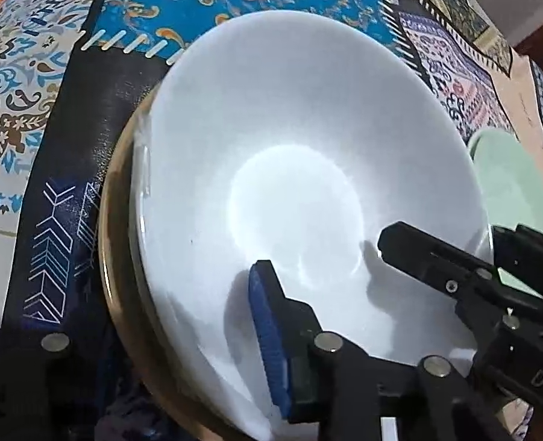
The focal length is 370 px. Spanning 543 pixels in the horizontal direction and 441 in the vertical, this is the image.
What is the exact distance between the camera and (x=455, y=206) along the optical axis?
0.151 meters

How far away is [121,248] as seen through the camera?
91mm

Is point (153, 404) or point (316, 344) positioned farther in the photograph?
point (153, 404)

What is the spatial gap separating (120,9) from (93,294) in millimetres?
130

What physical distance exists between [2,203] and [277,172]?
107 mm

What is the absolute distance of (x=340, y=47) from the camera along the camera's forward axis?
13.0 centimetres

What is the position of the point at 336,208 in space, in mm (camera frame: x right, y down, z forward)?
(28, -5, 160)

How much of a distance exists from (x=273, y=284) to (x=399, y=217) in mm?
81

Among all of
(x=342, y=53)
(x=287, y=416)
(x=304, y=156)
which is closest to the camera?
(x=287, y=416)

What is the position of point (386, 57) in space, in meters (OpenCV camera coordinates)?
(0.049, -0.063, 0.135)

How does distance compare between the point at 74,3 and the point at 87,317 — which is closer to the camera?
the point at 87,317

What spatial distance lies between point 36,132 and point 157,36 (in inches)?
2.79

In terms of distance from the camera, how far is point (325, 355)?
0.079 m

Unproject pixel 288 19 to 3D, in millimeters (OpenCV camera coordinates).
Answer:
(8, -67, 112)

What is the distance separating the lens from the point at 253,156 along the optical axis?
0.140 m

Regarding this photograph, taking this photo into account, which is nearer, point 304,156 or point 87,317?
point 87,317

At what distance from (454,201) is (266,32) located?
0.107m

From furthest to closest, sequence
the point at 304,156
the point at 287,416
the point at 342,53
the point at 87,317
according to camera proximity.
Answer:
the point at 304,156 > the point at 342,53 > the point at 87,317 > the point at 287,416

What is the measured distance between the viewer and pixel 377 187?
0.165 metres

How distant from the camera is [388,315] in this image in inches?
5.94

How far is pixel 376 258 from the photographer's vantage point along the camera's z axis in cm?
16.1

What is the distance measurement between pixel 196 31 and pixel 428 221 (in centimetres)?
14.2

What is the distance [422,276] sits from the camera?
0.453 ft
